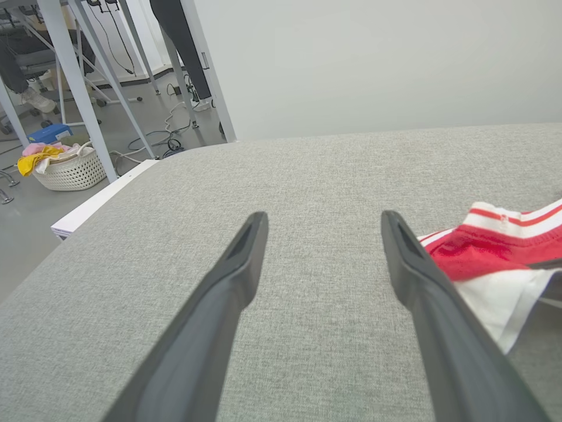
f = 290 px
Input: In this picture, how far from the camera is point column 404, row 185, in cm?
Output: Depth: 26.9 cm.
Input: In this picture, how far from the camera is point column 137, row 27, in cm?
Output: Depth: 252.1 cm.
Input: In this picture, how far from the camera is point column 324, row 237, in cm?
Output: Depth: 24.0 cm.
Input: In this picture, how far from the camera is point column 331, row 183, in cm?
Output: Depth: 29.9 cm.
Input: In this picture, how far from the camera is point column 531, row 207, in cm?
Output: Depth: 21.2 cm.
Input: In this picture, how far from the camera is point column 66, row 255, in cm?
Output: Depth: 32.1 cm.
